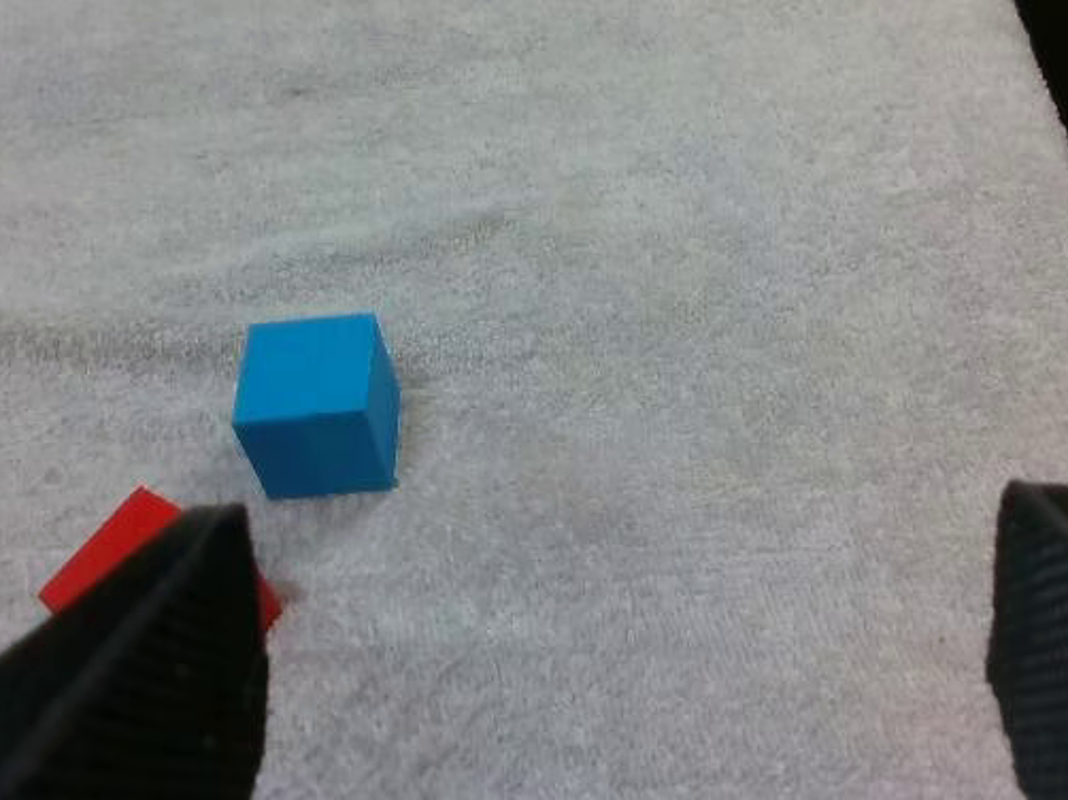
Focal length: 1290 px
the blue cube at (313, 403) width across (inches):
2
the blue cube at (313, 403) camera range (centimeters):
37
